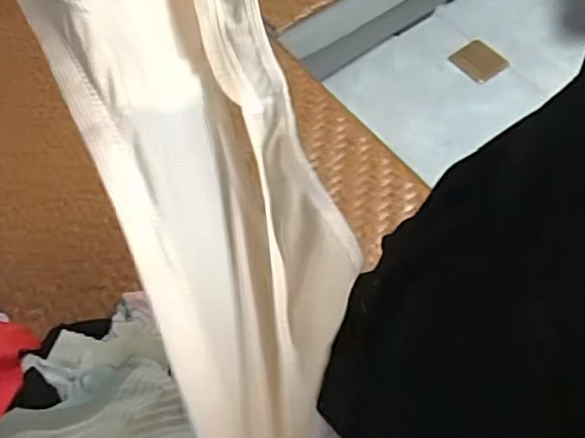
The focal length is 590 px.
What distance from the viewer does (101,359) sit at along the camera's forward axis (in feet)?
2.236

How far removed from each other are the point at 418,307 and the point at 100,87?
28.9 cm

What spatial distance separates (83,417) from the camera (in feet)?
2.079

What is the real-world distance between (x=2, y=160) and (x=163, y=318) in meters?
0.878

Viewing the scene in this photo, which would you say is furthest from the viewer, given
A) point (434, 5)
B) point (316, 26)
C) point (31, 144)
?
point (434, 5)

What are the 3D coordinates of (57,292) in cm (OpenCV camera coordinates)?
(-36.7, 11.5, 90.3)

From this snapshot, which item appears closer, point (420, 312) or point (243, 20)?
point (243, 20)

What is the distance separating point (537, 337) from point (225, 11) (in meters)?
0.305

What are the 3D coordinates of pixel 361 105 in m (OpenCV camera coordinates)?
(0.187, -0.318, 1.652)

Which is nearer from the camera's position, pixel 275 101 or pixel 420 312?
pixel 275 101

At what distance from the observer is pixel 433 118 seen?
1668 millimetres

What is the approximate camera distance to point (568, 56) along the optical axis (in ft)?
5.879

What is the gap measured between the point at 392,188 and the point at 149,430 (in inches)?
23.34

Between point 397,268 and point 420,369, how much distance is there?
0.071 meters

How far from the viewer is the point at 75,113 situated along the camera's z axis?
0.913 ft

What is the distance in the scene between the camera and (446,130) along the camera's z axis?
1.630 meters

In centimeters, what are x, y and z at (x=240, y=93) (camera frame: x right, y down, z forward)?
(-2.9, -7.0, 32.2)

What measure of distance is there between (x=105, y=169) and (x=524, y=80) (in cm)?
168.4

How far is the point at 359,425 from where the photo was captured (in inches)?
17.87

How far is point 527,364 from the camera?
0.447m

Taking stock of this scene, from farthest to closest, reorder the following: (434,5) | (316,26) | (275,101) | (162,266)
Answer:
(434,5)
(316,26)
(275,101)
(162,266)

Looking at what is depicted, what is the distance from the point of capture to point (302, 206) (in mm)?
278

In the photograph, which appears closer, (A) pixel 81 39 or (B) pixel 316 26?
(A) pixel 81 39
